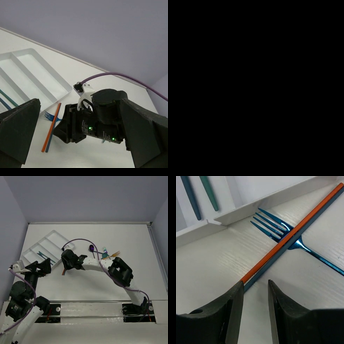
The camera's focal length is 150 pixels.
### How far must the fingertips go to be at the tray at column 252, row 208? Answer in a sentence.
The distance separating the tray at column 252, row 208 from the fingertips is 0.075 m.

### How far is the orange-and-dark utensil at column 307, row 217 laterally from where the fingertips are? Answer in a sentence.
The sideways correction needed to align the end effector with the orange-and-dark utensil at column 307, row 217 is 0.055 m right.

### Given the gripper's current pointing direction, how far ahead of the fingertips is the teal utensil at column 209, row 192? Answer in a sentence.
Depth-wise, along the approach, the teal utensil at column 209, row 192 lies in front of the fingers by 0.093 m.

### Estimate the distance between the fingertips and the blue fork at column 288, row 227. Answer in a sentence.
Measured from the fingertips, the blue fork at column 288, row 227 is 0.071 m away.

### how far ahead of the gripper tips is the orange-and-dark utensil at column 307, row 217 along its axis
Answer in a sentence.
The forward offset of the orange-and-dark utensil at column 307, row 217 from the gripper's fingertips along the gripper's pointing direction is 0.054 m.

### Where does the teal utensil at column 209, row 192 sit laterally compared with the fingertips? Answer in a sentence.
Seen from the wrist camera, the teal utensil at column 209, row 192 is offset from the fingertips by 0.055 m left.

